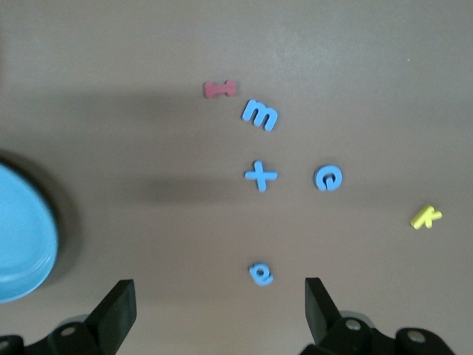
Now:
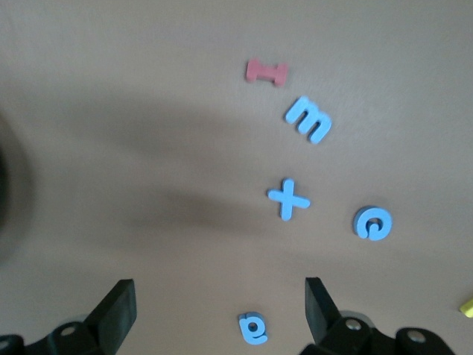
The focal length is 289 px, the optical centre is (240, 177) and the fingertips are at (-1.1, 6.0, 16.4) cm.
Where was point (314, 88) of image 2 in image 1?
[258, 91]
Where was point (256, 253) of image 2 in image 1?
[248, 220]
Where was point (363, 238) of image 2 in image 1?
[324, 190]
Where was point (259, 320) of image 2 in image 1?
[264, 266]
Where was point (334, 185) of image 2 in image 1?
[292, 157]
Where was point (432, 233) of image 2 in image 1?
[375, 173]
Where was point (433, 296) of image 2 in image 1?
[388, 219]
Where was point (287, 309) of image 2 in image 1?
[283, 254]
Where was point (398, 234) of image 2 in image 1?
[349, 180]
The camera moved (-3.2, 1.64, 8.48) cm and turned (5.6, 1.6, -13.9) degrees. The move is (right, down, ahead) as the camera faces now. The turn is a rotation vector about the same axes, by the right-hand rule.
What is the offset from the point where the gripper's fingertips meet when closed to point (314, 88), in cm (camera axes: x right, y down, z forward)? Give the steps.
Same point in image 1: (258, 91)
Lens distortion: small
Corrected for the turn = (258, 91) rotated by (-5.6, -1.6, 13.9) degrees = (266, 127)
Disparity in x = 266 - 314 = -48 px
Pixels from centre = 266 - 240 = 26 px
Depth = (focal length * move right - pixels from centre * move ahead) / disparity = (289 * (-3.2) - 26 * 8.48) / (-48) = (-924.8 - 220.48) / (-48) = -1145.28 / (-48) = 23.9 cm
Right of the camera = (x - centre x) * depth / focal length = (314 - 240) * 23.9 / 289 = 6.1 cm
Down from the camera = (y - centre y) * depth / focal length = (88 - 177) * 23.9 / 289 = -7.4 cm
Offset = (right, down, depth) - fingertips = (6.1, -7.4, 23.9) - (-1.1, 6.0, 16.4) = (7.2, -13.4, 7.5) cm
If I closed now, would that point be between the fingertips? no
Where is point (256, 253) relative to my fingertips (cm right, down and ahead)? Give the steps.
Same point in image 1: (248, 220)
Lens distortion: small
Corrected for the turn = (248, 220) rotated by (-5.6, -1.6, 13.9) degrees = (226, 249)
Disparity in x = 226 - 256 = -30 px
Pixels from centre = 226 - 240 = -14 px
Depth = (focal length * move right - pixels from centre * move ahead) / disparity = (289 * (-3.2) - (-14) * 8.48) / (-30) = (-924.8 - (-118.72)) / (-30) = -806.08 / (-30) = 26.9 cm
Right of the camera = (x - centre x) * depth / focal length = (256 - 240) * 26.9 / 289 = 1.5 cm
Down from the camera = (y - centre y) * depth / focal length = (253 - 177) * 26.9 / 289 = 7.1 cm
Offset = (right, down, depth) - fingertips = (1.5, 7.1, 26.9) - (-1.1, 6.0, 16.4) = (2.6, 1.1, 10.5) cm
If I closed now, would that point be between the fingertips? no
